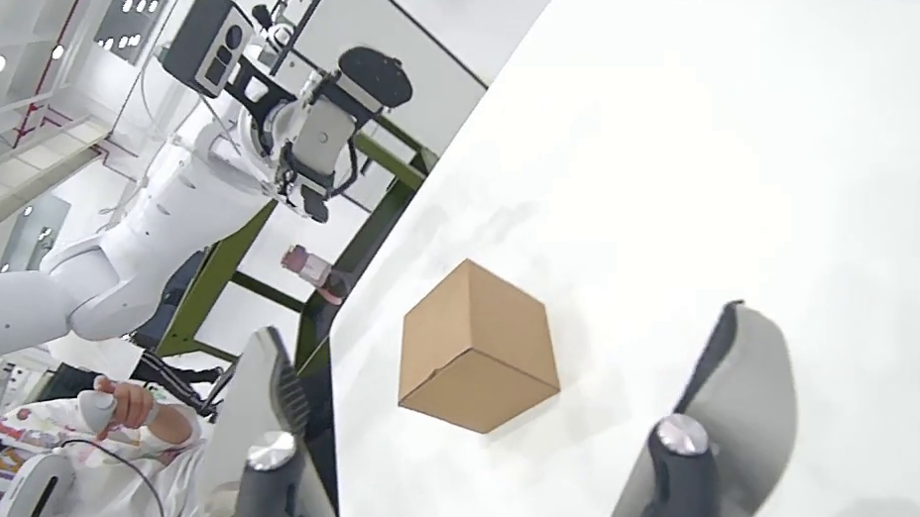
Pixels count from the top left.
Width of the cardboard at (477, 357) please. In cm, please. 12.1 cm
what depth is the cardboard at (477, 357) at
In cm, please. 29.6 cm
